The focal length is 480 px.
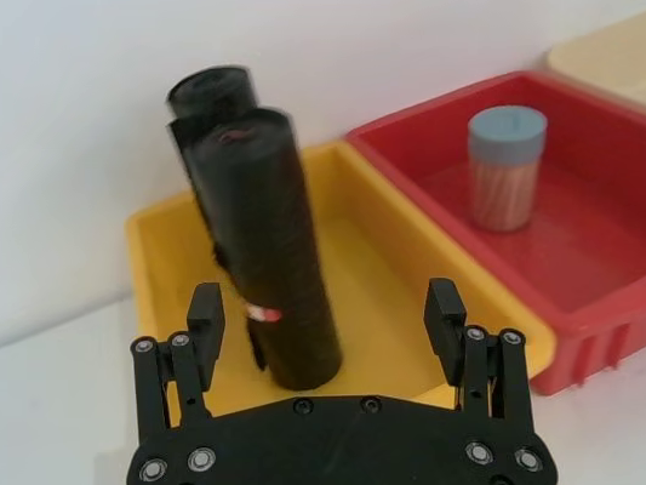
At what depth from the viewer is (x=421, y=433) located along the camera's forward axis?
4.34 inches

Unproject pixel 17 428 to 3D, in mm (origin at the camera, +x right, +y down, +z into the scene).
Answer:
(-200, 122, 302)

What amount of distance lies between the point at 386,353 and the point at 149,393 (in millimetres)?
192

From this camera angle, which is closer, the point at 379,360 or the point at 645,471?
the point at 645,471

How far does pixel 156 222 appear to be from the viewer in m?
0.352

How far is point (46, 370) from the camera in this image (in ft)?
1.107

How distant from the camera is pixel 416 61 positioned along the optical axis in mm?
389

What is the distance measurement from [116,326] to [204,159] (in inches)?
8.88

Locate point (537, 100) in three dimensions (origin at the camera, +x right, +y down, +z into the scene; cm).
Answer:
(18.6, -12.4, 41.8)

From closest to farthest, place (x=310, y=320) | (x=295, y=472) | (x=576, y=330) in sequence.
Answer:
(x=295, y=472)
(x=576, y=330)
(x=310, y=320)

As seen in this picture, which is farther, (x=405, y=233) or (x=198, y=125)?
(x=405, y=233)

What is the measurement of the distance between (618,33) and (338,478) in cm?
51.5

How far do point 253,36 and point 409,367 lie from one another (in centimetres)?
24.3

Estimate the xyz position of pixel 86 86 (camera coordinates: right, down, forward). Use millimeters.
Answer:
(-151, -100, 301)

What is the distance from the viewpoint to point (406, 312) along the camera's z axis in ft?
1.077

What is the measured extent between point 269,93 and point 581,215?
25.6 cm

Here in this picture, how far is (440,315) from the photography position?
16.0cm

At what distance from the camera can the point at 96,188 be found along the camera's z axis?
338mm

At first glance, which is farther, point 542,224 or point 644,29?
point 644,29

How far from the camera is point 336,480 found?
99mm

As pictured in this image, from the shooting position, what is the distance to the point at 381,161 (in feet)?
1.161

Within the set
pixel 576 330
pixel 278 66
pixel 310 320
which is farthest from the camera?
pixel 278 66

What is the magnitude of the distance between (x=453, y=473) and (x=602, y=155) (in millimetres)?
353
